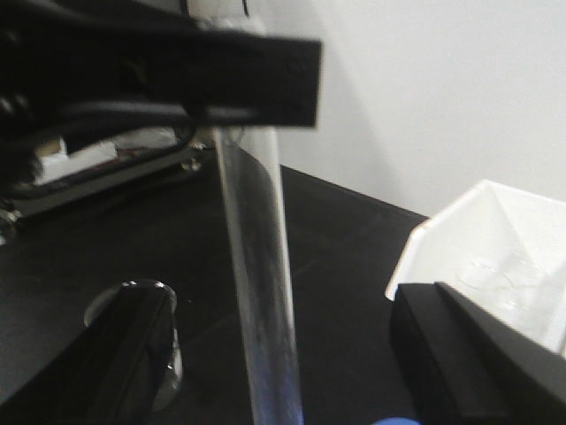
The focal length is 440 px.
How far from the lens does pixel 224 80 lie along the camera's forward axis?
0.337 feet

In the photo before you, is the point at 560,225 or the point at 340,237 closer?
the point at 560,225

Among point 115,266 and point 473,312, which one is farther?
point 115,266

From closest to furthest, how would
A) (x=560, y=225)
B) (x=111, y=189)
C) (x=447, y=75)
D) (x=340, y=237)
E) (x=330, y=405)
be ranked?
(x=330, y=405)
(x=560, y=225)
(x=447, y=75)
(x=340, y=237)
(x=111, y=189)

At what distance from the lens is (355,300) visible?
0.57 metres

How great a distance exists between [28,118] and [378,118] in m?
0.69

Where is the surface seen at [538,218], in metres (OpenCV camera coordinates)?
(0.323, 0.024, 0.555)

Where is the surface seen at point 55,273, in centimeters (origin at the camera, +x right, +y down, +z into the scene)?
(-32.5, 10.7, 63.6)

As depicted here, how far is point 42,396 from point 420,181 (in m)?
0.71

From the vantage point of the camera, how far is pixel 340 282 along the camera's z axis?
60.5 centimetres

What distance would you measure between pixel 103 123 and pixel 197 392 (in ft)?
1.31

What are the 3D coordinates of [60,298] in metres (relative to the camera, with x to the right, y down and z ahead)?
(-0.292, 0.132, 0.584)

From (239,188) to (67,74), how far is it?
0.172 ft

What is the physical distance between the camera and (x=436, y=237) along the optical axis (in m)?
0.49

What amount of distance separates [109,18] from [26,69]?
2.2 centimetres

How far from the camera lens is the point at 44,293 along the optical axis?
1.950 ft

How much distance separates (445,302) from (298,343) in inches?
16.75

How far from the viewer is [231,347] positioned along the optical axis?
0.50m

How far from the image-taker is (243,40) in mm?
99

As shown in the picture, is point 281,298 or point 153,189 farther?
point 153,189

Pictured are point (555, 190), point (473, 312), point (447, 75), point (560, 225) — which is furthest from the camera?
point (447, 75)

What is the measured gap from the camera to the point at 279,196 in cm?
13.6

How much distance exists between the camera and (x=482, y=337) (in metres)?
0.09
